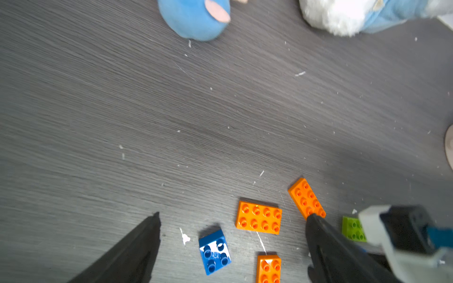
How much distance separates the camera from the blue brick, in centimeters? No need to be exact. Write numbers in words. Nineteen centimetres
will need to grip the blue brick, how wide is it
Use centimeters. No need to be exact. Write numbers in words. Three centimetres
